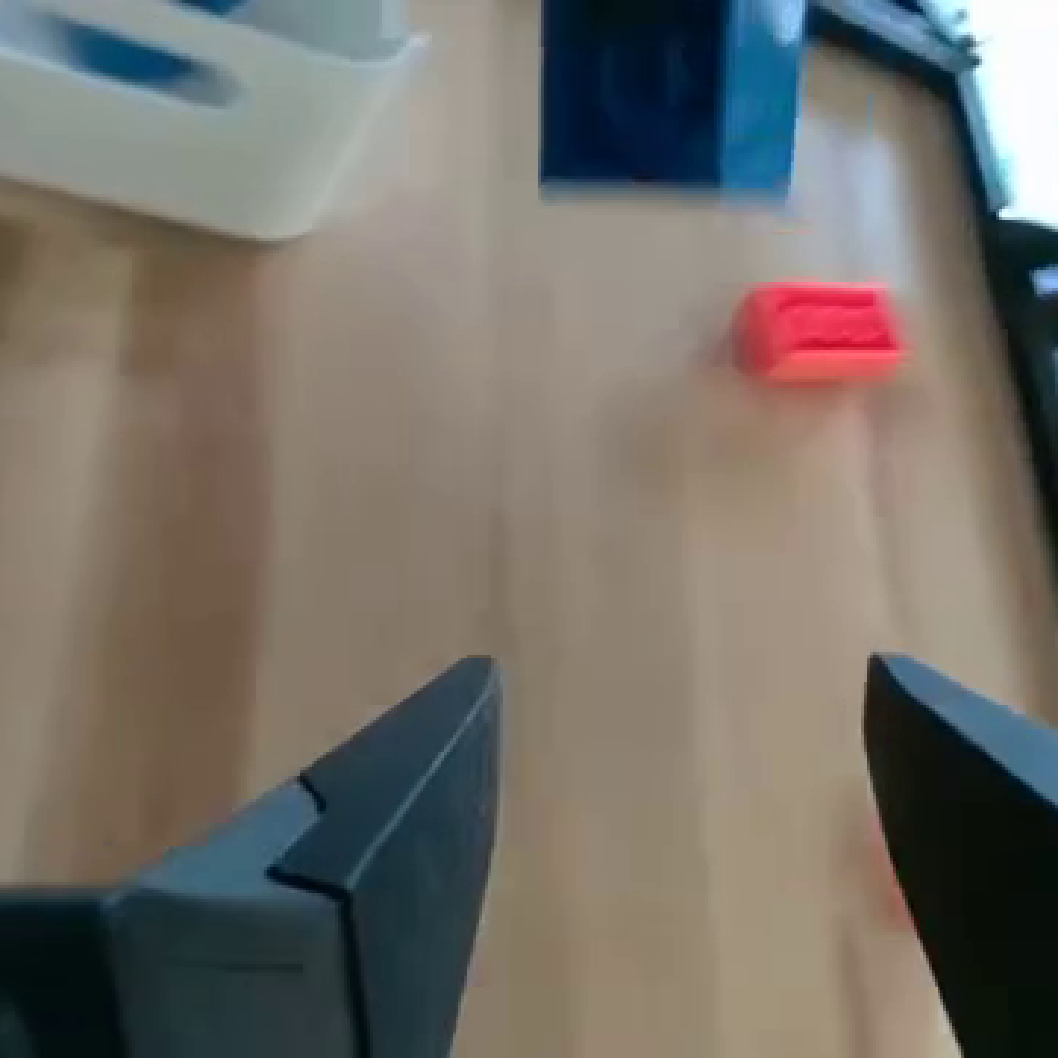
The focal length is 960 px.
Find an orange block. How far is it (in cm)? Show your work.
Position in the image: (815, 327)
Opposite edges: (819, 283), (819, 380)
Size in the image = 380 - 283 = 97 px
Physical size ~ 3.7 cm
Distance from the camera = focal length * physical size / size in the image = 960 * 3.7 / 97 = 36.6 cm
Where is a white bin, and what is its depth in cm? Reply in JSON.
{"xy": [216, 151], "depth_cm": 25.1}
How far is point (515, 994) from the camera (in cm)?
24.7
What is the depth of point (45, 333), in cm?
24.9
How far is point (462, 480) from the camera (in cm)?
29.3
